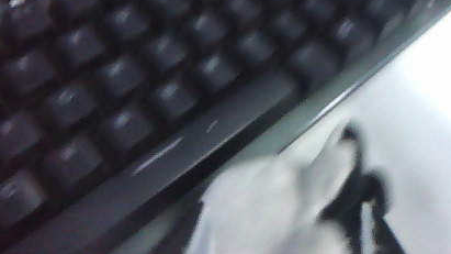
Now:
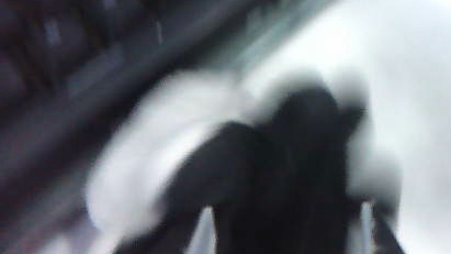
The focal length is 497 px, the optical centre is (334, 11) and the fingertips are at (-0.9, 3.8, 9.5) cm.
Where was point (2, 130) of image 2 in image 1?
[79, 200]
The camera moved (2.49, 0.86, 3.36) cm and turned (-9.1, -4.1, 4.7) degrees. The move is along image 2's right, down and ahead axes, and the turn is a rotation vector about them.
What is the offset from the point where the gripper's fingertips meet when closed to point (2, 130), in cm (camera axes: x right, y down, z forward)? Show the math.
Match in image 1: (79, 200)
Lens distortion: small
Without the rotation = (79, 200) rotated by (9.1, 4.1, -4.7) degrees = (145, 127)
Parallax in x = 145 − 2 = 143 px
Pixels from centre = 145 − 334 = -189 px
Depth = (focal length × move right − pixels from centre × move ahead) ÷ parallax = (497 × 2.49 − (-189) × 3.36) ÷ 143 = (1237.53 − (-635.04)) ÷ 143 = 1872.57 ÷ 143 = 13.1 cm
Right of the camera = (x − centre x) × depth ÷ focal length = (2 − 334) × 13.1 ÷ 497 = -8.8 cm
Down from the camera = (y − centre y) × depth ÷ focal length = (130 − 11) × 13.1 ÷ 497 = 3.1 cm
Offset = (right, down, depth) − fingertips = (-8.8, 3.1, 13.1) − (-0.9, 3.8, 9.5) = (-7.9, -0.7, 3.6) cm
Between the fingers? no
